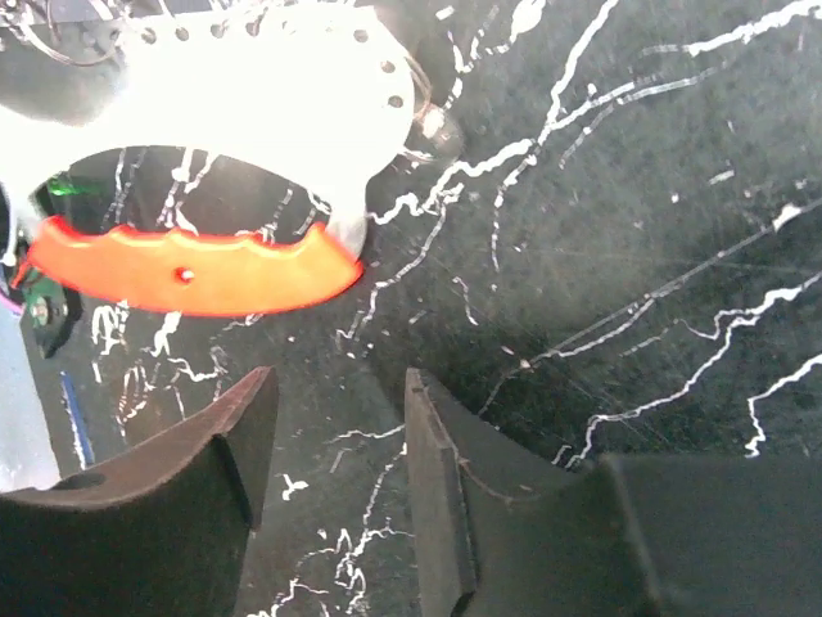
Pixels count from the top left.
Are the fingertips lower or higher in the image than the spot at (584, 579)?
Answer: higher
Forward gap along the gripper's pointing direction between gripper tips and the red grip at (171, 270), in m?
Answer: around 0.045 m
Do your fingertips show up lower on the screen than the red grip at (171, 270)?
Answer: yes
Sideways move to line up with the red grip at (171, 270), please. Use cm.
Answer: left by 5.5 cm
